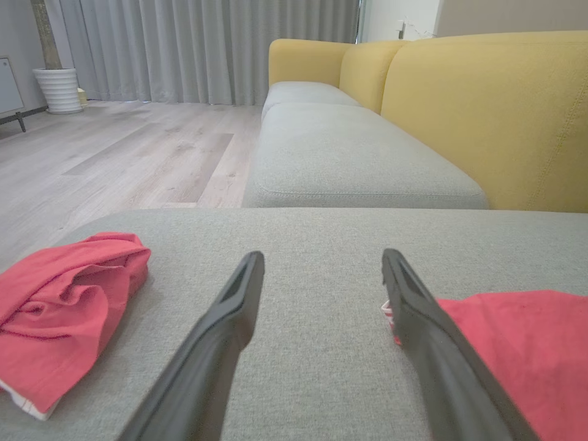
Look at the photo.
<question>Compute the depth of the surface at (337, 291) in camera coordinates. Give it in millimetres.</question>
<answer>about 287 millimetres</answer>
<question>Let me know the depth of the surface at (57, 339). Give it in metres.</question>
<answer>about 0.211 metres</answer>
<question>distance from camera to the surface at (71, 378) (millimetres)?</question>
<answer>about 201 millimetres</answer>
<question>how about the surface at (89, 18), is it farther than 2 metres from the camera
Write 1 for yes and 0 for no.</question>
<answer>1</answer>
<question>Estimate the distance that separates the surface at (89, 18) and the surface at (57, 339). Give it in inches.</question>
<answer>about 165.3 inches</answer>
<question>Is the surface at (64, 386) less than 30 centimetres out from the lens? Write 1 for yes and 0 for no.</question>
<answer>1</answer>
